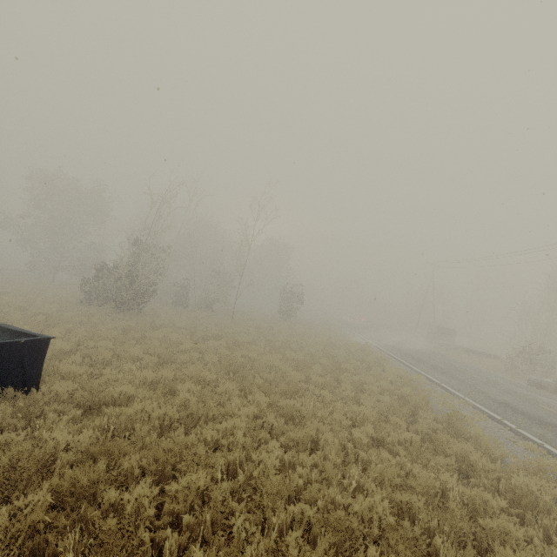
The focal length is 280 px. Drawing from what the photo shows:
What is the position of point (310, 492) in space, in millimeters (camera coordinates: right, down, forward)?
(543, 3653, 4762)

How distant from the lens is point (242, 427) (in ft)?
20.7

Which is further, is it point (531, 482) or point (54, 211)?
point (54, 211)

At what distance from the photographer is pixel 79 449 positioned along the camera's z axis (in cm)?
487

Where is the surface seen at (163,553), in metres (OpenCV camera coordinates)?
(-1.50, 3.59, 3.63)

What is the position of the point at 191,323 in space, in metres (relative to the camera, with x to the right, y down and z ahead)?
(-5.93, 3.07, 19.08)

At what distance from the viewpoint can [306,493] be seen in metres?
5.17

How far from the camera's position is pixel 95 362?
9.44 m

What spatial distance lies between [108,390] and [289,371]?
6.85 m

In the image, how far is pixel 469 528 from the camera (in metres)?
4.67

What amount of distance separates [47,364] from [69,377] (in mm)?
1243

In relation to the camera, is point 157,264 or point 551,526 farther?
point 157,264

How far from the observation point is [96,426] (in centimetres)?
572

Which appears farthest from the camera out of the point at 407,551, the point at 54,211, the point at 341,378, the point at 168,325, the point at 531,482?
the point at 54,211

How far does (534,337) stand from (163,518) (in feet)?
106

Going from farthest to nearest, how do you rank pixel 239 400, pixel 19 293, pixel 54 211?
pixel 54 211 → pixel 19 293 → pixel 239 400

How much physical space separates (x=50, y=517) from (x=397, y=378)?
41.9 ft

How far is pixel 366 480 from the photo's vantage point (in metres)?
5.13

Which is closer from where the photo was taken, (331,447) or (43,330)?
(331,447)

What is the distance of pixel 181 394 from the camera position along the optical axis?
24.1 feet

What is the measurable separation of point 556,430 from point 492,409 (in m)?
1.84

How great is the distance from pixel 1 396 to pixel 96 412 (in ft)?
6.32

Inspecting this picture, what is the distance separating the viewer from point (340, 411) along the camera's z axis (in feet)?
27.1
